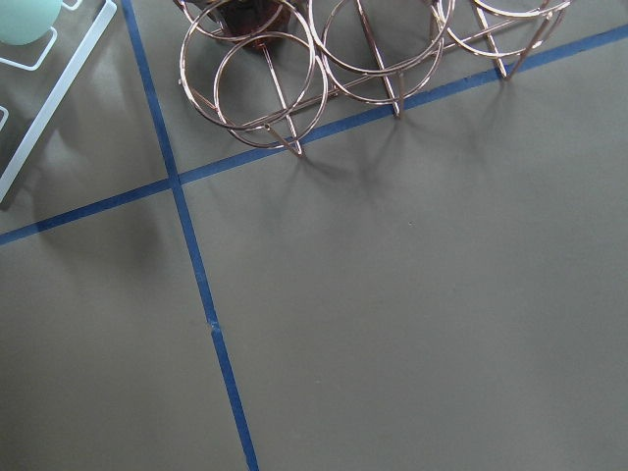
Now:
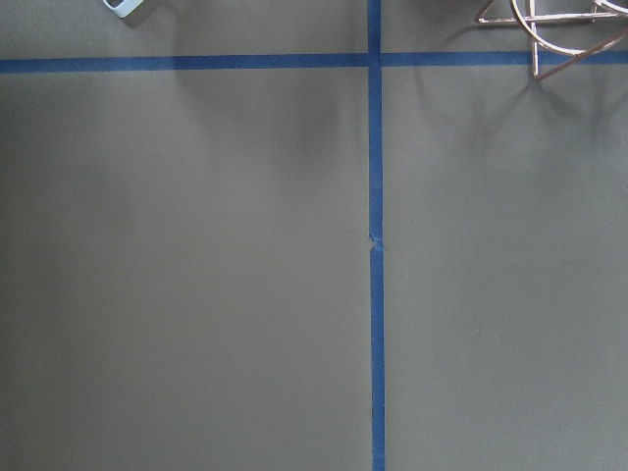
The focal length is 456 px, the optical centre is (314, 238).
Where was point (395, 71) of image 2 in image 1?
[192, 185]
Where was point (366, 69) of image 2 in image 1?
[170, 190]
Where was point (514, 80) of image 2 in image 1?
[286, 163]
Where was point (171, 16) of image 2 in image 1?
[28, 194]
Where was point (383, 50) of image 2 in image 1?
[179, 172]
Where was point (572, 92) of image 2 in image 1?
[337, 158]
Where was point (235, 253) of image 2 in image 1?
[111, 360]
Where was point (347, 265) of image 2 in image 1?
[197, 349]
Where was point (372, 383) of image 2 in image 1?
[242, 446]
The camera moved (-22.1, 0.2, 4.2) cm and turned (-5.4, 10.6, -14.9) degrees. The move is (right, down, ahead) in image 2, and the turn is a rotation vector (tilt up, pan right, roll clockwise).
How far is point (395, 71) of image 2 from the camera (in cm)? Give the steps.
Same point in image 1: (192, 185)
Lens distortion: small
Without the rotation = (192, 185) rotated by (5.4, -10.6, 14.9) degrees = (119, 92)
Shift in x = 119 − 395 = -276 px
Pixels from centre = 119 − 314 = -195 px
Depth = (focal length × move right − pixels from centre × move ahead) / shift = (456 × (-22.1) − (-195) × 4.2) / (-276) = (-10077.6 − (-819)) / (-276) = -9258.6 / (-276) = 33.5 cm
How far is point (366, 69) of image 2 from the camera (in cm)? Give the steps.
Same point in image 1: (170, 190)
Lens distortion: small
Without the rotation = (170, 190) rotated by (5.4, -10.6, 14.9) degrees = (93, 90)
Shift in x = 93 − 366 = -273 px
Pixels from centre = 93 − 314 = -221 px
Depth = (focal length × move right − pixels from centre × move ahead) / shift = (456 × (-22.1) − (-221) × 4.2) / (-273) = (-10077.6 − (-928.2)) / (-273) = -9149.4 / (-273) = 33.5 cm
